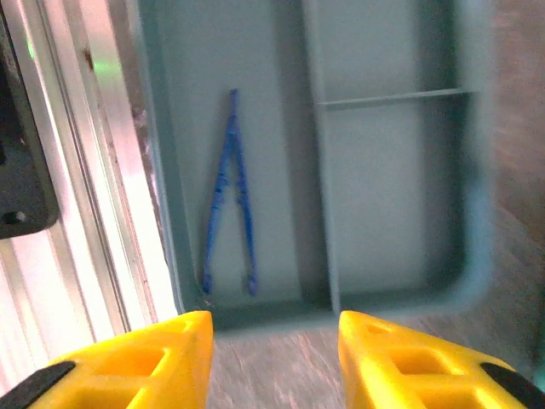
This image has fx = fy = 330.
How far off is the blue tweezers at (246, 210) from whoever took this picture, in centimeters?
approximately 18.1 centimeters
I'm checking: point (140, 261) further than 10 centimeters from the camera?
yes
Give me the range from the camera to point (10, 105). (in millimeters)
approximately 165 millimeters
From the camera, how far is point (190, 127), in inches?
approximately 6.9 inches
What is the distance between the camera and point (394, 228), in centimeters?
approximately 18.6 centimeters
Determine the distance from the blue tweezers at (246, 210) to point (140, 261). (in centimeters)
approximately 6.5 centimeters
